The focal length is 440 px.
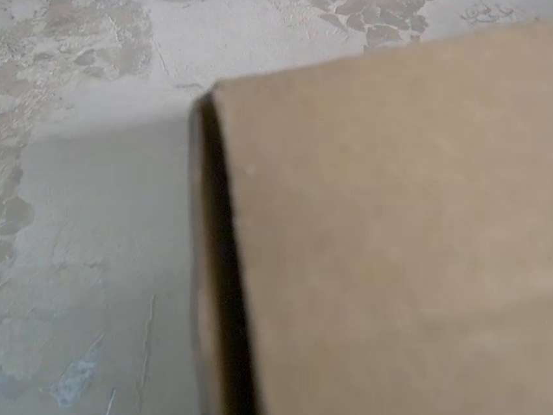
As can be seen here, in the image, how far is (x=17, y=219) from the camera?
22.3 cm

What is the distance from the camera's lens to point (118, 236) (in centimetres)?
22.8

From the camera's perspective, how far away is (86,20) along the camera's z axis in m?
0.285

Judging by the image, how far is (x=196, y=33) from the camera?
295mm

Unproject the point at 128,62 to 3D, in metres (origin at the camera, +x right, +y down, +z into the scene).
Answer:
(-0.100, -0.091, 0.276)

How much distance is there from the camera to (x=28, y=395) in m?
0.195

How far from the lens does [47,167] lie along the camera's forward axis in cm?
23.7

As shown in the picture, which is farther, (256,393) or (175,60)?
(175,60)

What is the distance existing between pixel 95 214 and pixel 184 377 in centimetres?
8.9

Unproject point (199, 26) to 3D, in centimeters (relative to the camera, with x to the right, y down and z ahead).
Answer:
(-5.7, -12.4, 29.9)

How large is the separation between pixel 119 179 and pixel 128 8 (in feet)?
0.441

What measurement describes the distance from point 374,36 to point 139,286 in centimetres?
23.5

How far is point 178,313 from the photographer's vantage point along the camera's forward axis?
218 millimetres

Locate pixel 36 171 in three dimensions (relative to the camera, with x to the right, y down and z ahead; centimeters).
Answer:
(-13.3, -2.0, 23.5)

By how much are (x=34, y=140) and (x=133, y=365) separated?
13.0 cm

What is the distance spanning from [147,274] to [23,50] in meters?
0.168

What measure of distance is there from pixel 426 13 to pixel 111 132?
0.263m

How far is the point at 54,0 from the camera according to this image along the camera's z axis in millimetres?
289

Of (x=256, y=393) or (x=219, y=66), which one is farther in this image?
(x=219, y=66)

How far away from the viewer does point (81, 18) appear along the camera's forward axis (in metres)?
0.285
